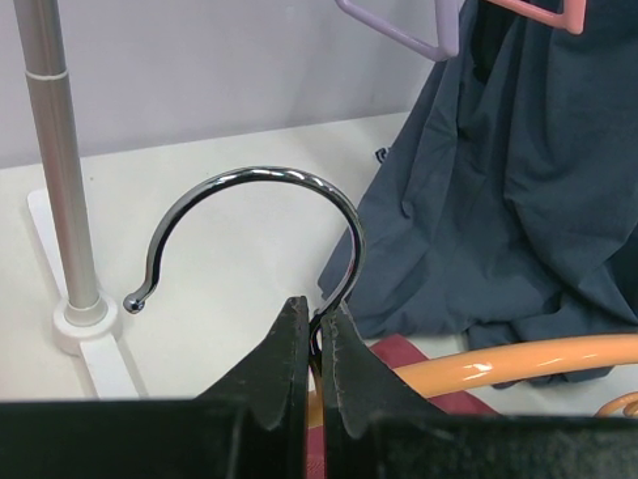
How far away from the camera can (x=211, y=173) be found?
0.663 metres

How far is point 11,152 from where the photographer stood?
606 mm

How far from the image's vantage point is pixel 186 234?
0.576 meters

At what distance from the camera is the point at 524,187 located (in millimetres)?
551

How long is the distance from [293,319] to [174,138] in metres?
0.630

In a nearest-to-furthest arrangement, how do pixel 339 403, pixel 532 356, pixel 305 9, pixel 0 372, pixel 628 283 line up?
pixel 339 403, pixel 532 356, pixel 0 372, pixel 628 283, pixel 305 9

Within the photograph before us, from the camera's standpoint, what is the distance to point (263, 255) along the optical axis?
573 millimetres

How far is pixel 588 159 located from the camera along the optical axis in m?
0.494

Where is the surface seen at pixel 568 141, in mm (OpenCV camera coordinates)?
(246, -96, 505)

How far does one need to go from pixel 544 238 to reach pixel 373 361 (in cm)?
48.0

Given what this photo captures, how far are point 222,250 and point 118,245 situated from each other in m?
0.112

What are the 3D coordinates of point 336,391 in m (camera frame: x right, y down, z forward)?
(0.003, 0.025, 0.082)

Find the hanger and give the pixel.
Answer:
(541, 359)

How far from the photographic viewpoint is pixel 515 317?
0.517 metres

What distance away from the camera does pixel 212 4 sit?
61.0cm

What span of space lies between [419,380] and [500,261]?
1.455 ft

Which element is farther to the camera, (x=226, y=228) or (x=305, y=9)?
(x=305, y=9)

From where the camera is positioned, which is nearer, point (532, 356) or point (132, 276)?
point (532, 356)
